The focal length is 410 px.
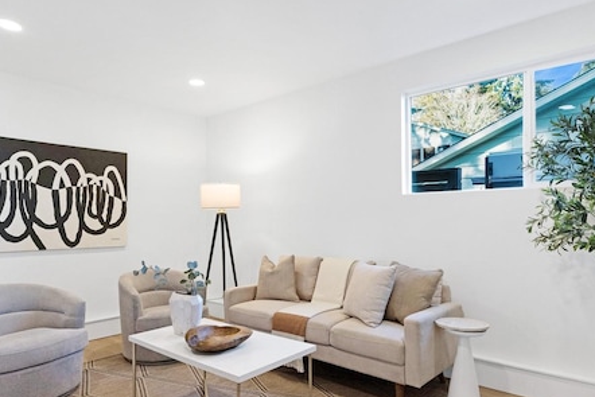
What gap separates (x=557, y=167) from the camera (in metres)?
2.52

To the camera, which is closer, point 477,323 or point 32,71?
point 477,323

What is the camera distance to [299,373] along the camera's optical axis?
3.34 meters

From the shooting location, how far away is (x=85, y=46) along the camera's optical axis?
132 inches

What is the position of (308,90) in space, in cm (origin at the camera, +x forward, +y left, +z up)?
(441, -12, 112)

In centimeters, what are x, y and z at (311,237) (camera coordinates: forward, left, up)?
(428, -15, -42)

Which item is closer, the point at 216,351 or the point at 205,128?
the point at 216,351

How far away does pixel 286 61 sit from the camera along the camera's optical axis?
3.72m

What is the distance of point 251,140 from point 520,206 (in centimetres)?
303

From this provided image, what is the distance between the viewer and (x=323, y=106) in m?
4.26

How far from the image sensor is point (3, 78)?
12.7ft

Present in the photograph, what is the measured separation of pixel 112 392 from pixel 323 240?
2.29 metres

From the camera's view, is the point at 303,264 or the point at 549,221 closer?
the point at 549,221

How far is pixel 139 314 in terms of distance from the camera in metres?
3.46

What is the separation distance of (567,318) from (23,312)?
13.1 feet

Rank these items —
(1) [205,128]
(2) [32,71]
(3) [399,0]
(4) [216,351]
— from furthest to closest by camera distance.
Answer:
(1) [205,128] → (2) [32,71] → (3) [399,0] → (4) [216,351]

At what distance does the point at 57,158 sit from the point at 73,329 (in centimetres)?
190

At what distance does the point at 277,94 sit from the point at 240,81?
0.58 meters

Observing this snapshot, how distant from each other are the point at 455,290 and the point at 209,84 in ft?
10.00

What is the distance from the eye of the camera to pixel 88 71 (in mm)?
3906

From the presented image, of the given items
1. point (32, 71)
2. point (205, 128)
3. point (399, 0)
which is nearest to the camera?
point (399, 0)

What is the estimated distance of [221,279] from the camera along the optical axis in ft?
17.2

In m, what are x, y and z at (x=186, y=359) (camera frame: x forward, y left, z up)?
(2.26, 0.63, -0.92)
